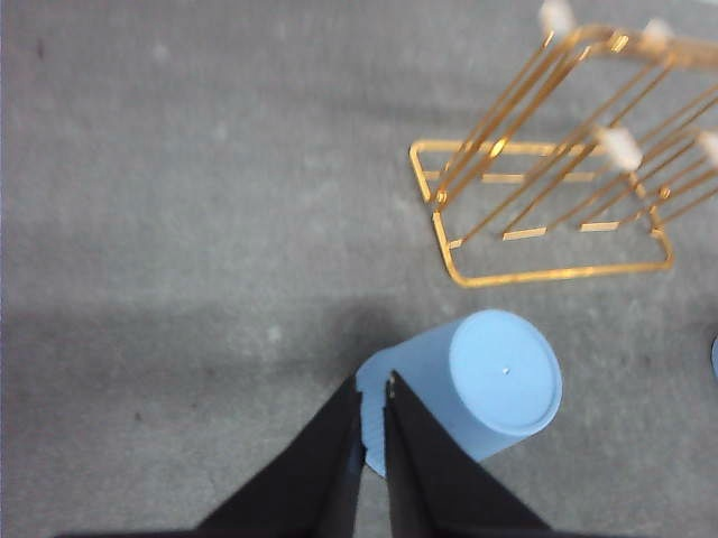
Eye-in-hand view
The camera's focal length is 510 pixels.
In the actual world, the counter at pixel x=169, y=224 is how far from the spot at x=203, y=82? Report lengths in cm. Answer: 12.6 cm
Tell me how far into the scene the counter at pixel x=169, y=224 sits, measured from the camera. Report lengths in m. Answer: 0.325 m
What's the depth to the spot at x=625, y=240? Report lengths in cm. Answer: 45.8 cm
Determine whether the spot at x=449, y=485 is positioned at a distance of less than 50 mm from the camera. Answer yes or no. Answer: No
